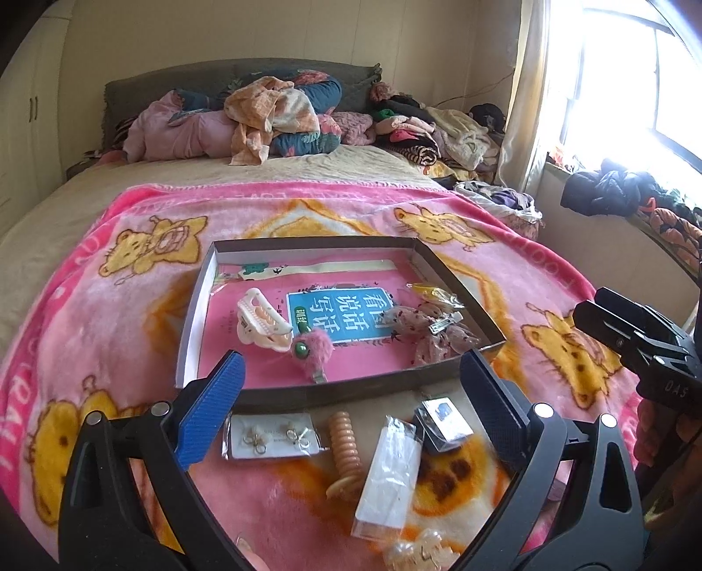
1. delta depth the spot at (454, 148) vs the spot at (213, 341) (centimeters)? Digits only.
125.5
